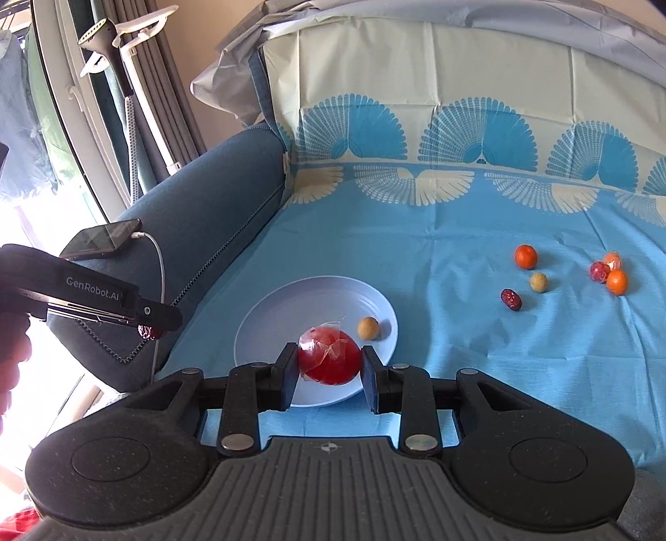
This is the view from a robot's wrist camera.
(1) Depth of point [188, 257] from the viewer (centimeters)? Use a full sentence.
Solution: The z-distance from the camera to point [188, 257] is 45 centimeters.
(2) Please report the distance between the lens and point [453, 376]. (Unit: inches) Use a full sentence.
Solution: Point [453, 376] has a depth from the camera of 12 inches.
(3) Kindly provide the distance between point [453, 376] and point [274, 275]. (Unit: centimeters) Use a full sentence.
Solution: distance from point [453, 376] to point [274, 275] is roughly 30 centimeters
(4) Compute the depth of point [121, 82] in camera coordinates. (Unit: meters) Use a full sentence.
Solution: Point [121, 82] has a depth from the camera of 0.57 meters.
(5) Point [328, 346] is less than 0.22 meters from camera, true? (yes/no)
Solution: yes
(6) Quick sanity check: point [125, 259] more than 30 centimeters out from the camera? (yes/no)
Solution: yes
